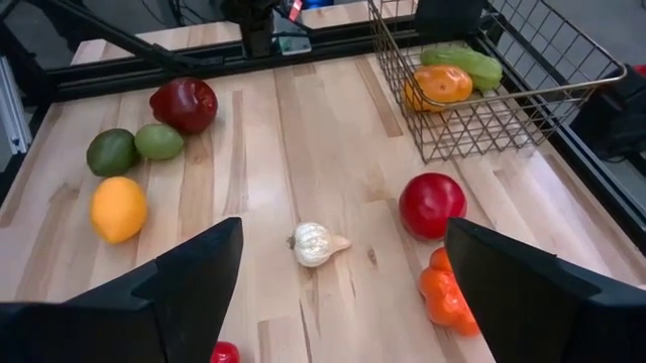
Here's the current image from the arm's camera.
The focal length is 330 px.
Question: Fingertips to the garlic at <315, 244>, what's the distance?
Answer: The fingertips are 221 mm from the garlic at <315, 244>.

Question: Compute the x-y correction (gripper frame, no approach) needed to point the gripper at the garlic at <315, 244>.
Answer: The in-plane displacement from the gripper axis to the garlic at <315, 244> amounts to 16 mm left and 119 mm down.

